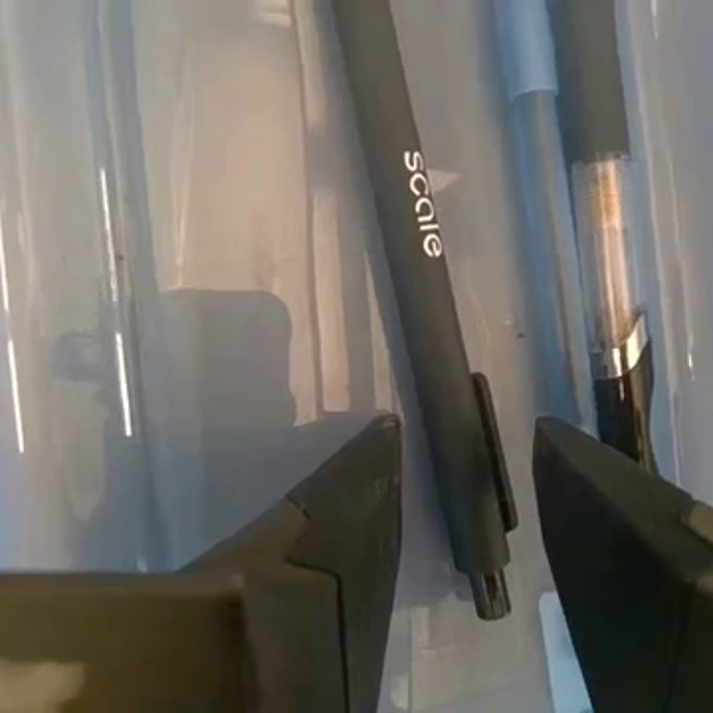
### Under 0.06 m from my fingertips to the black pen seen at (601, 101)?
no

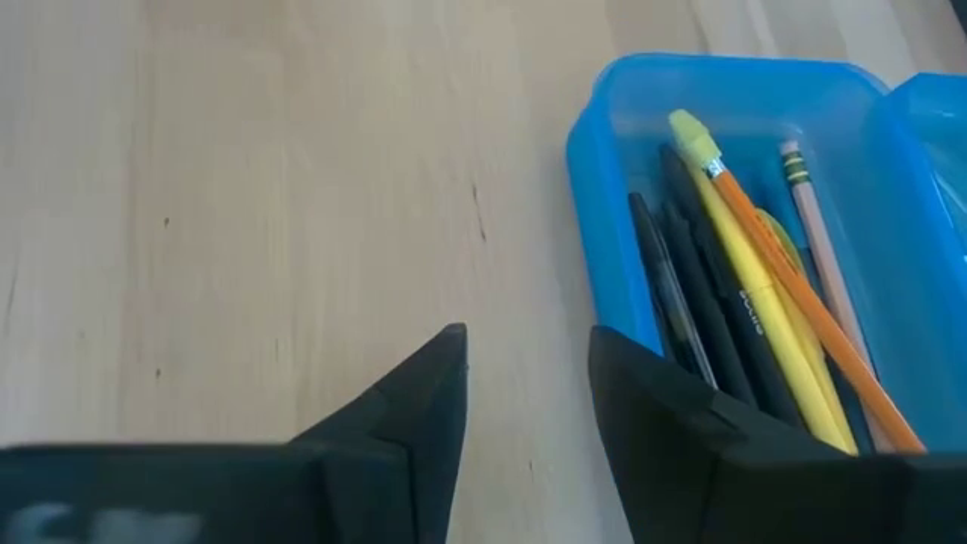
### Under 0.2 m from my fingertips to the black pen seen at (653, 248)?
yes

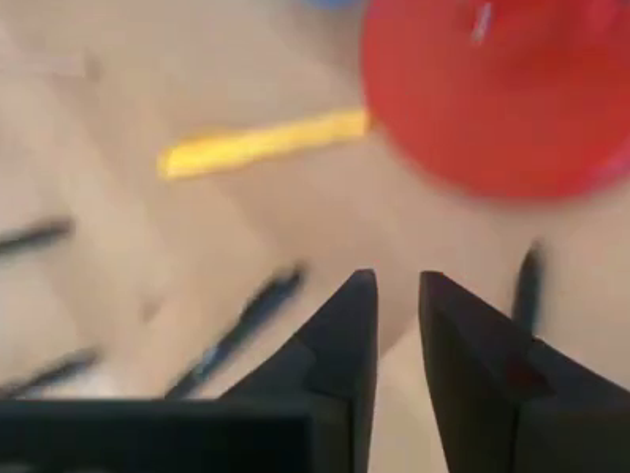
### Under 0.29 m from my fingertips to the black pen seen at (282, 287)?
yes

